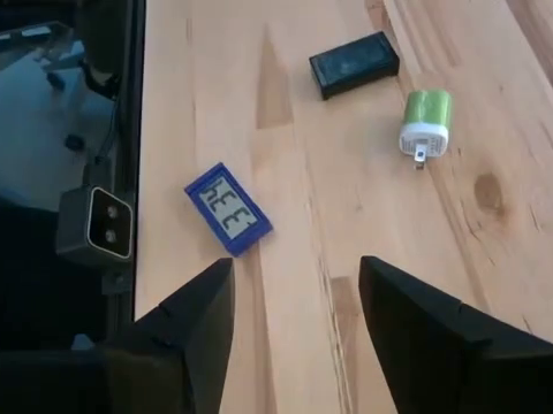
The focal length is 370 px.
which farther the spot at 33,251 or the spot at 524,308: the spot at 33,251
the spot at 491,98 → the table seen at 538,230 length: 4.0 inches
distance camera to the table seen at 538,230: 9.1 inches
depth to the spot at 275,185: 10.9 inches
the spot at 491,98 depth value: 10.6 inches
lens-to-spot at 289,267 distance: 9.9 inches
